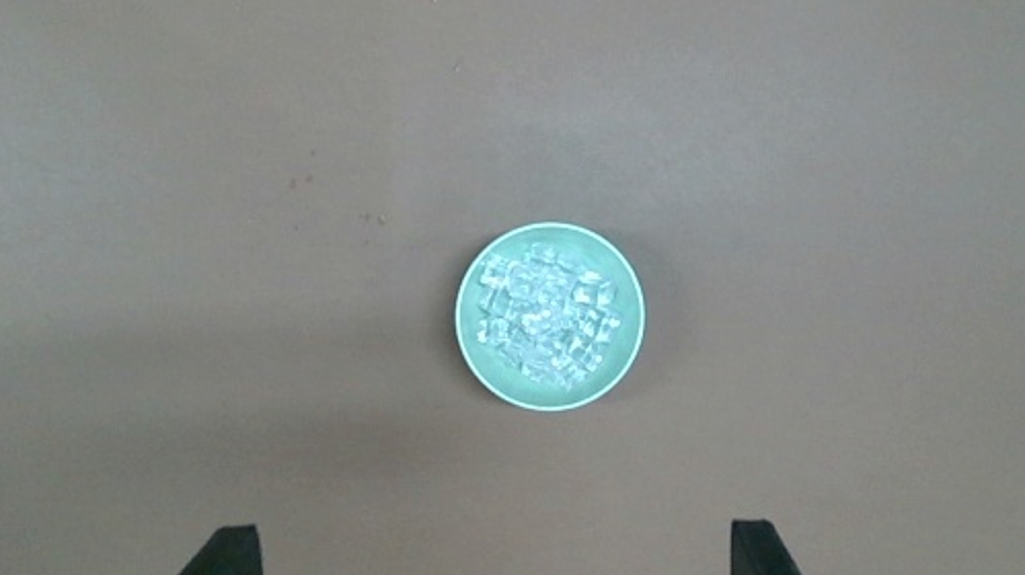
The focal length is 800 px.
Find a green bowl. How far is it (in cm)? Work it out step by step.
Position in the image: (582, 245)
Opposite edges: (484, 251), (616, 383)
Apparent span = sqrt((616 - 484)^2 + (383 - 251)^2) = 187 px
True span ≈ 13.5 cm
Depth = focal length * true span / apparent span = 800 * 13.5 / 187 = 57.8 cm
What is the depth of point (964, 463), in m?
0.636
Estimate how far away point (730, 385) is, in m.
0.624
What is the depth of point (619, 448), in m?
0.622
